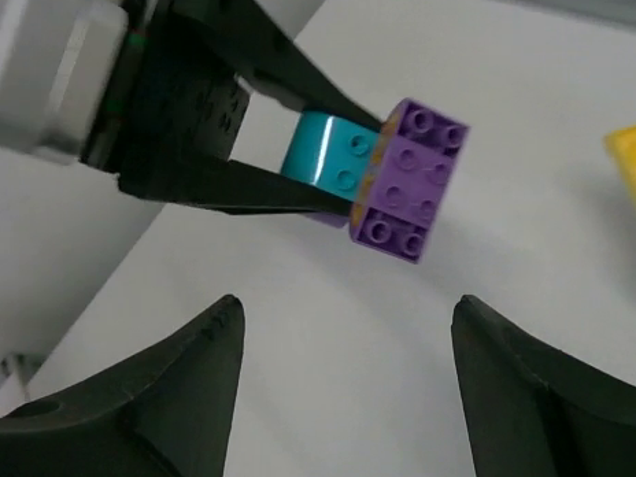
[request] In the actual world, the surface at (570, 410) is how far from the surface at (280, 262)? [inches]
[reply] Approximately 19.5 inches.
[request] distance from camera to the surface at (570, 410)? [inches]
[reply] Approximately 2.8 inches.
[request] Quick one: the surface at (65, 15) or the surface at (280, 262), which is farther out from the camera?
[reply] The surface at (280, 262).
[request] Not the pixel distance, the real one: how far is the surface at (247, 348) from the surface at (4, 265)? [inches]
[reply] Approximately 15.1 inches.
[request] Estimate the camera's range to the surface at (416, 73). [inches]
[reply] Approximately 22.1 inches.
[request] Range to the surface at (4, 265)? [inches]
[reply] Approximately 28.1 inches.
[request] which one closer to camera, the surface at (247, 348) or the surface at (224, 348)?
[reply] The surface at (224, 348).
[request] Estimate the distance that separates the surface at (65, 15) and the surface at (224, 348). [inches]
[reply] Approximately 3.9 inches.
